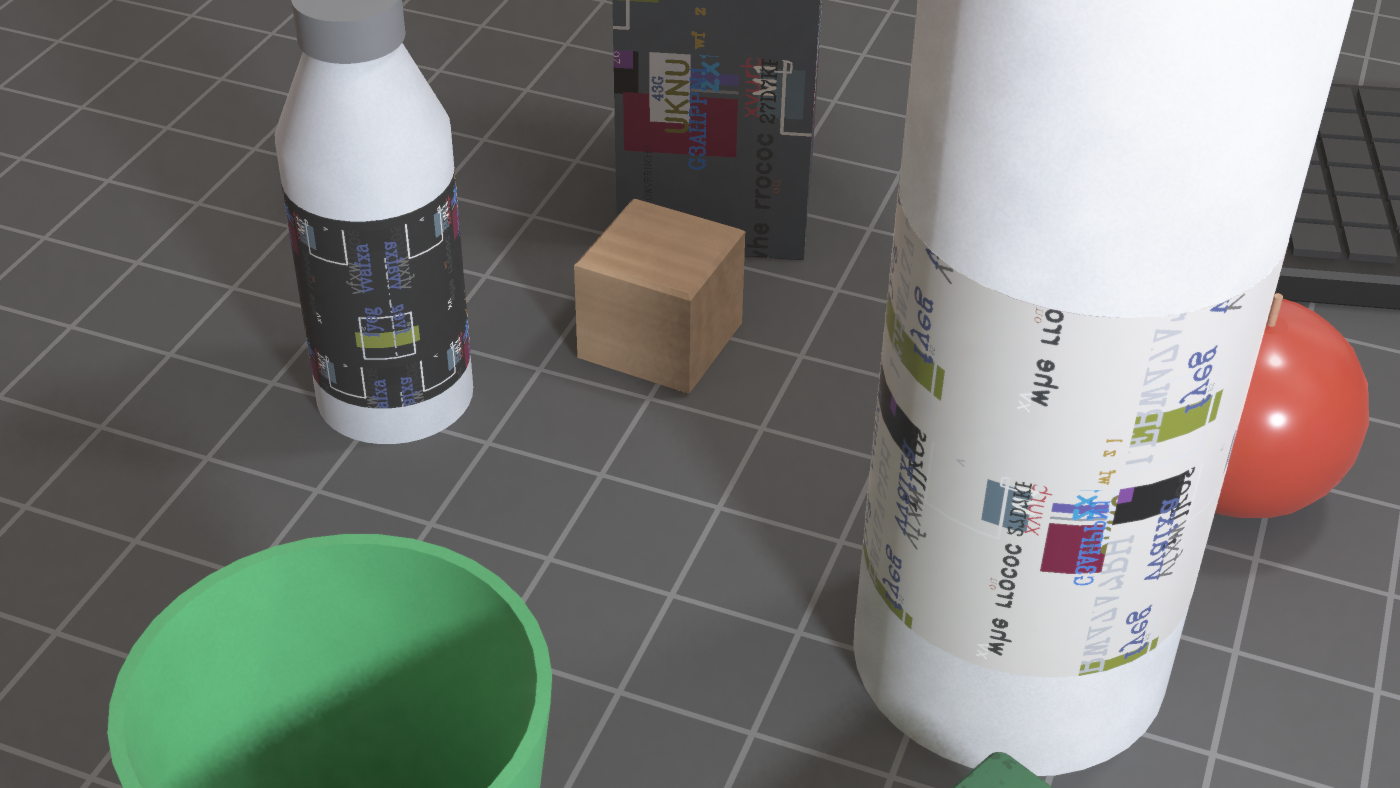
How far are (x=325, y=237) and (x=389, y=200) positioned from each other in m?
0.024

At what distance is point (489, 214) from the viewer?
0.682 metres

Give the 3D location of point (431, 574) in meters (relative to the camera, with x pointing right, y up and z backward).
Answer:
(-0.058, -0.039, -0.402)

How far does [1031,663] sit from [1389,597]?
0.143 meters

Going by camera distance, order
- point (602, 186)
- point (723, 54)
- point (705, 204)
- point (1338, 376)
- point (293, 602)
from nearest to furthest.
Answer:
point (293, 602) → point (1338, 376) → point (723, 54) → point (705, 204) → point (602, 186)

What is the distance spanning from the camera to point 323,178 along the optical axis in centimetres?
52.3

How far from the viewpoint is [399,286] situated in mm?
549

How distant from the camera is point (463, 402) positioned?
1.958ft

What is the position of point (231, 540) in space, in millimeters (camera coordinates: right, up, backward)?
(-140, -44, -554)

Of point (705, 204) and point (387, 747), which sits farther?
point (705, 204)

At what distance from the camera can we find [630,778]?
1.609 feet

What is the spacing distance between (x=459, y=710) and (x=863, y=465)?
200 mm

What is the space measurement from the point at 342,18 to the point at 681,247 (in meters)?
0.143

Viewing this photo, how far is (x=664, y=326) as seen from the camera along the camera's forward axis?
59.2 centimetres

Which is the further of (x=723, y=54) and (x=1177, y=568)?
(x=723, y=54)

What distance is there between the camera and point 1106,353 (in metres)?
0.398

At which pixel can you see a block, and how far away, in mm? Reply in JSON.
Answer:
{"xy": [659, 294], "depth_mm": 585}

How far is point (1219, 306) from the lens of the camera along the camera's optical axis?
1.299ft
